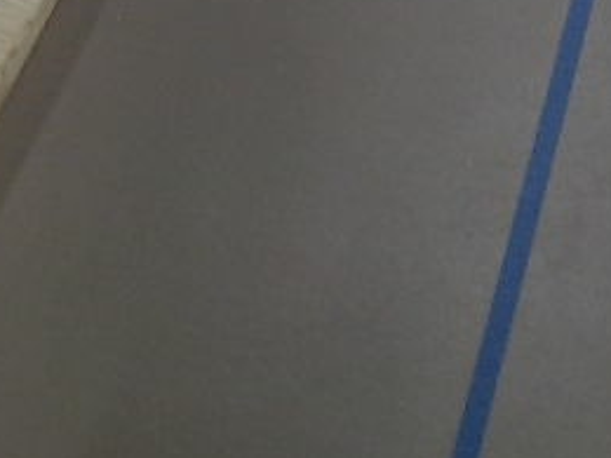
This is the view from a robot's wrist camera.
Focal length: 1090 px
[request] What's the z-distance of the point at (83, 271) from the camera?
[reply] It's roughly 434 mm from the lens.
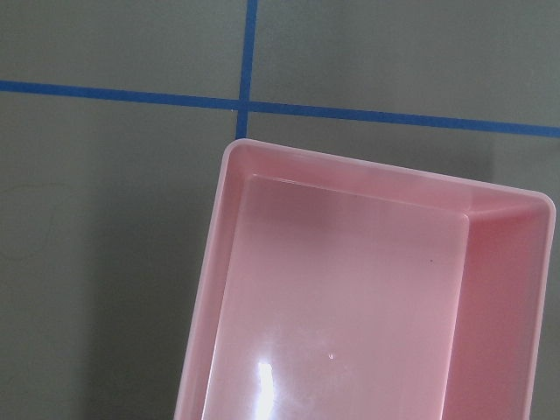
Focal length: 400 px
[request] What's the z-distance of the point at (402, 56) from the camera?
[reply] It's roughly 404 mm from the lens.
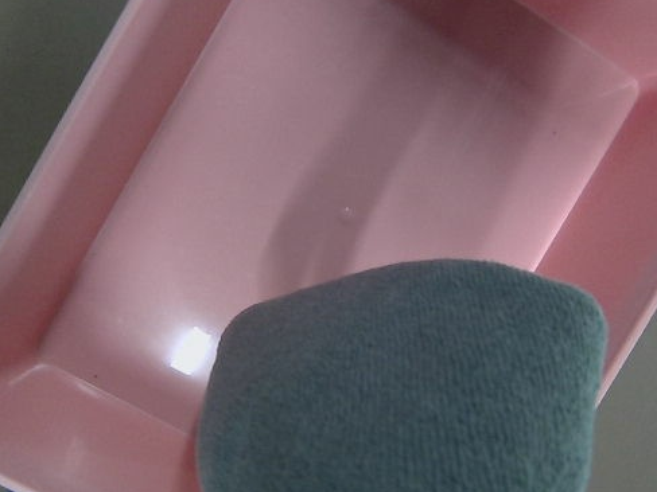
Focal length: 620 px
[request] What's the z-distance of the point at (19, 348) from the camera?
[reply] It's roughly 313 mm from the lens.
